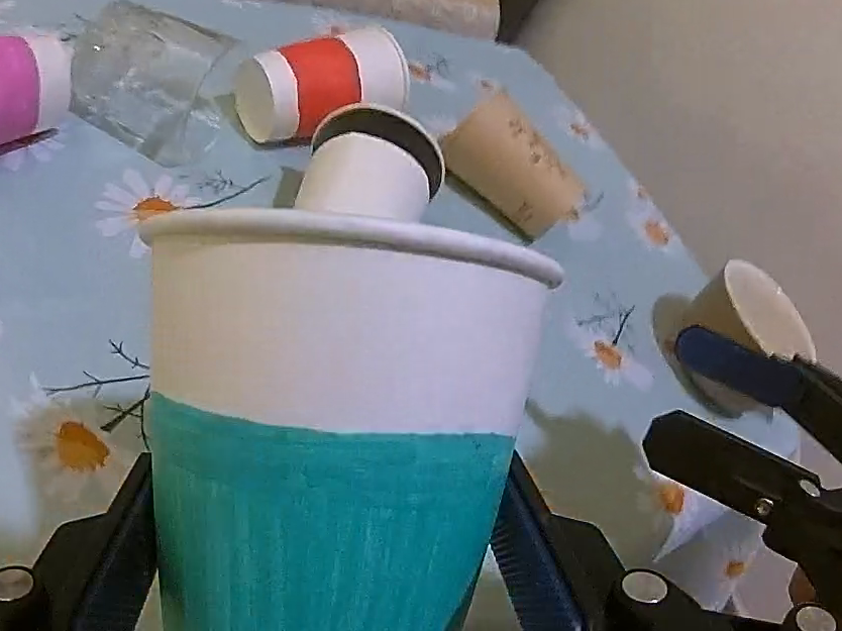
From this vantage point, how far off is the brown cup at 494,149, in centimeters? 37.5 centimeters
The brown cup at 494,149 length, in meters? 0.089 meters
